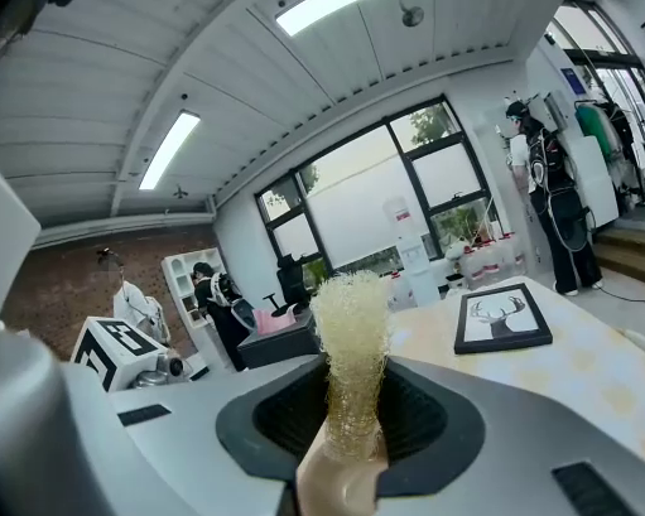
The depth at the scrubber near x=350, y=328 is 9 centimetres.
Of the spot at x=307, y=392 and the spot at x=499, y=141, the one with the larger depth is the spot at x=499, y=141.
Seen from the camera, the spot at x=308, y=107 lies at a depth of 217 centimetres.
The spot at x=306, y=324 is at a depth of 43 centimetres.
The camera sees the spot at x=272, y=141 at a depth of 268 centimetres.
From where the picture was taken, the spot at x=378, y=179 is about 257 centimetres away.
In camera coordinates, the spot at x=423, y=177 has a depth of 230 centimetres.
